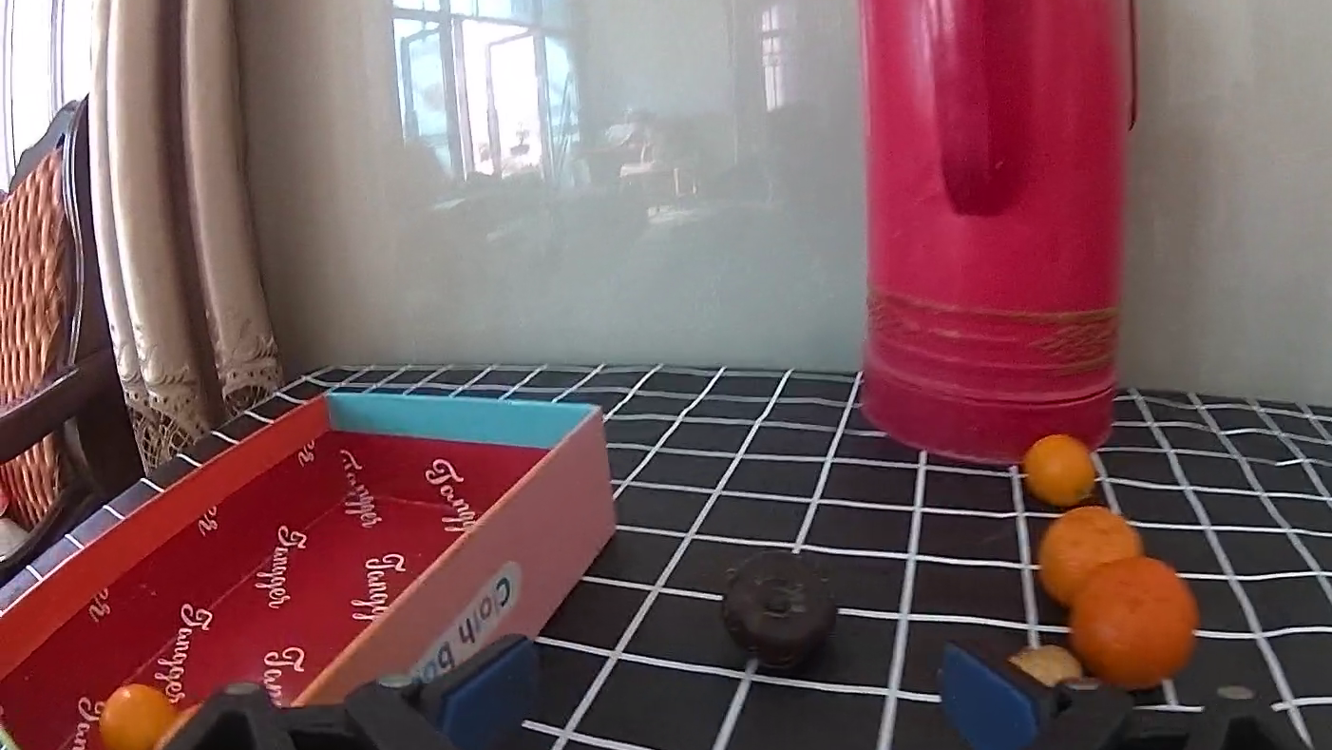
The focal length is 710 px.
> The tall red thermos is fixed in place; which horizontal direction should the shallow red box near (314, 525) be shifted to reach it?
right
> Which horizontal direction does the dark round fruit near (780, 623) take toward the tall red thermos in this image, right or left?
right
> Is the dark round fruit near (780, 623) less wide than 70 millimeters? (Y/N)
Y.
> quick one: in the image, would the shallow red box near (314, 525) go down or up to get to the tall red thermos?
up
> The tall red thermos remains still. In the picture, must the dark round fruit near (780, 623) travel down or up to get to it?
up
